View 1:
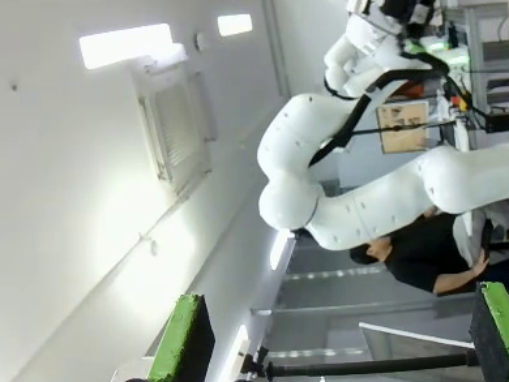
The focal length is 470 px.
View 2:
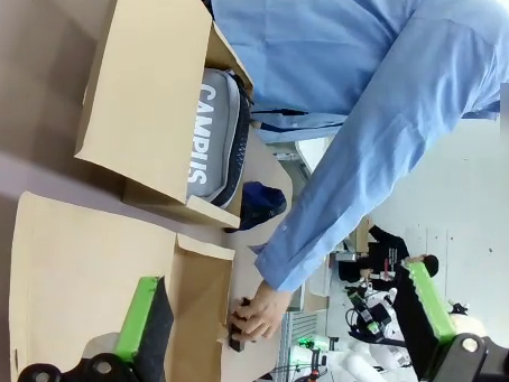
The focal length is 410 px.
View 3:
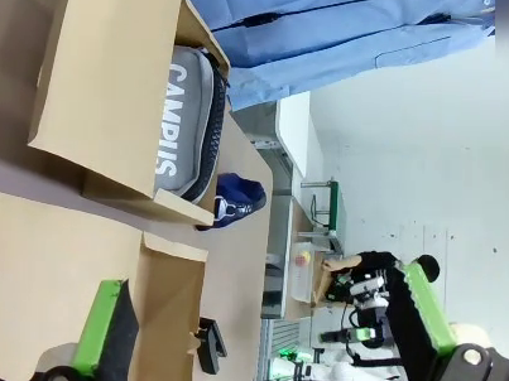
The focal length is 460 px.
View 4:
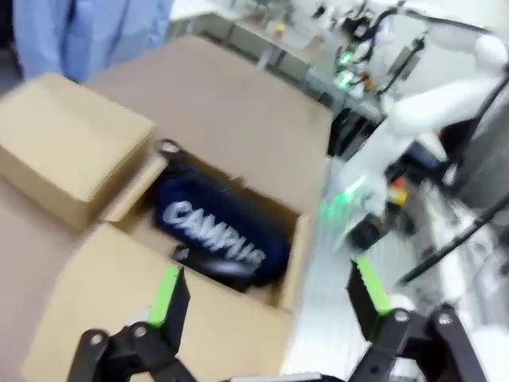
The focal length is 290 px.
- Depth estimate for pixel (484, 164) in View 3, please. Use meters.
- 3.88 m
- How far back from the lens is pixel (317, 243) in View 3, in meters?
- 2.52 m
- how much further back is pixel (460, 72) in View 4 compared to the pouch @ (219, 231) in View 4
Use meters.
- 2.18 m
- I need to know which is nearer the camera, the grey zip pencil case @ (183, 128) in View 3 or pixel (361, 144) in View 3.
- the grey zip pencil case @ (183, 128) in View 3
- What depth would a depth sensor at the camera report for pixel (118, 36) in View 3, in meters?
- 0.36 m
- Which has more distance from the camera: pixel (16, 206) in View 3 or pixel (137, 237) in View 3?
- pixel (137, 237) in View 3
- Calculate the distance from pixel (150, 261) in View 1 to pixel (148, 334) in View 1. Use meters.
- 0.41 m
